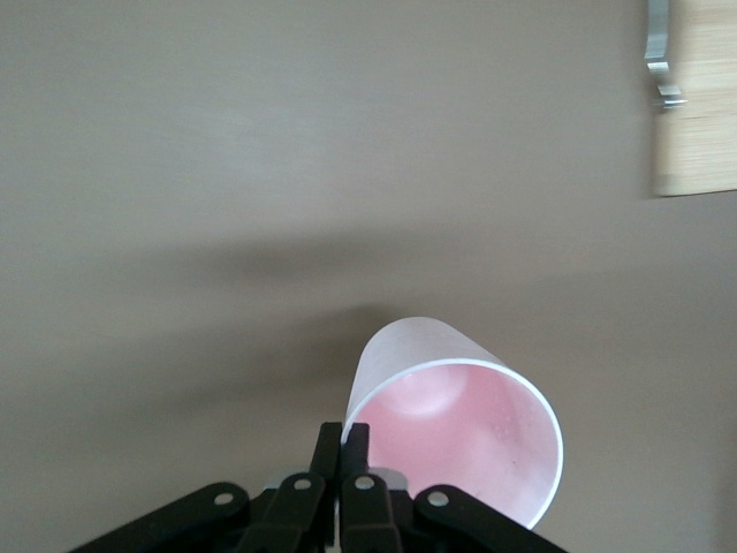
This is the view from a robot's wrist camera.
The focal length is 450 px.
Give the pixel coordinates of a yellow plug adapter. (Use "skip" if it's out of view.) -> skip
